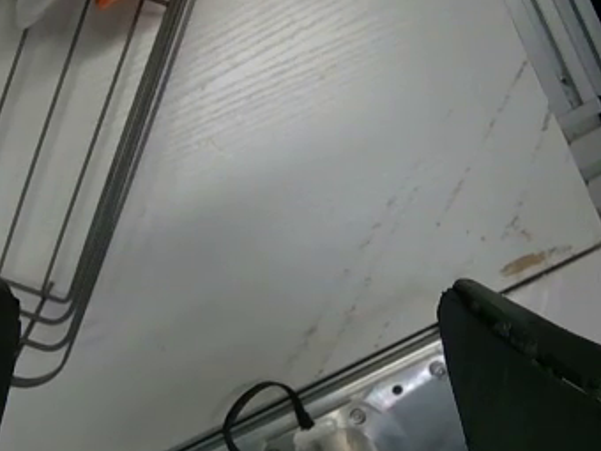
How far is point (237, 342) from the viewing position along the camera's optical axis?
1.485 feet

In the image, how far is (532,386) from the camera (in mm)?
108

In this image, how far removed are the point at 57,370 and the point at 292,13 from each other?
0.272 meters

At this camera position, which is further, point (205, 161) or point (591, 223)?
point (591, 223)

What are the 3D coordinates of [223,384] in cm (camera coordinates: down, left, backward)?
(10.3, 5.1, -45.5)

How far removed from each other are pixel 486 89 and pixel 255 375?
0.236 meters

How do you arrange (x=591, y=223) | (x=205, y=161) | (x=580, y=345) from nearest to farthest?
(x=580, y=345) < (x=205, y=161) < (x=591, y=223)

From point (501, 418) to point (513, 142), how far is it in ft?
1.185

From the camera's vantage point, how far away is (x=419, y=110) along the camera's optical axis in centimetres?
44.7

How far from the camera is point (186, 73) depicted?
0.425 meters

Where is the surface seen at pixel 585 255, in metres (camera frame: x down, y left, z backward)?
(0.019, -0.183, -0.467)

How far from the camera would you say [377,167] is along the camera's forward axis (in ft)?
1.471

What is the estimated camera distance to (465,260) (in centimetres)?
46.3

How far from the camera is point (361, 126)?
0.444 m

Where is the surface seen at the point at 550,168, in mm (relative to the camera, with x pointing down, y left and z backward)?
(-37, -160, -461)

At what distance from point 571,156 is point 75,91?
0.320m

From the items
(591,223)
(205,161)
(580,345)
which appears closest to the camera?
(580,345)

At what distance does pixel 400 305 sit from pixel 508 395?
346 millimetres

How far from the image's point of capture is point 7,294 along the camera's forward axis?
139 millimetres

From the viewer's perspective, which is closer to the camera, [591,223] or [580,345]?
[580,345]

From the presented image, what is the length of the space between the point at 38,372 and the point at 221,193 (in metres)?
0.166

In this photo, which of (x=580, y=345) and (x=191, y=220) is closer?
(x=580, y=345)

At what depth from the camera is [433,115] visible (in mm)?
448
